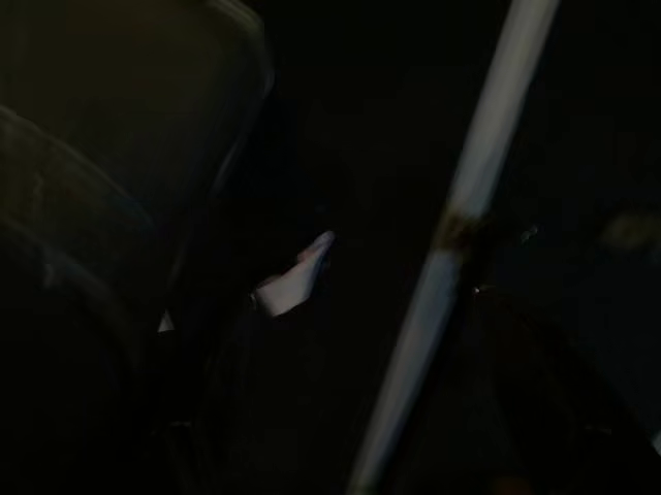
Query: From where the camera stands, is the spot at pixel <592, 427> or the spot at pixel <513, 361> closer?
(1) the spot at pixel <513, 361>
(2) the spot at pixel <592, 427>
Result: (2)
Query: Please tell me the depth of the spot at pixel <531, 318> as seen from the camera.
(1) 184 millimetres
(2) 88 millimetres
(3) 803 millimetres
(4) 384 millimetres
Result: (2)
Query: is the spot at pixel <191, 477> further away than 80 millimetres from cam
(1) Yes
(2) No
Result: (2)
Query: What's the distance from my viewpoint to the spot at pixel <547, 368>?
(1) 150 millimetres
(2) 76 millimetres
(3) 295 millimetres
Result: (2)
Query: Straight-line distance, the spot at pixel <541, 347> to the spot at pixel <513, 361>?
Result: 9 millimetres
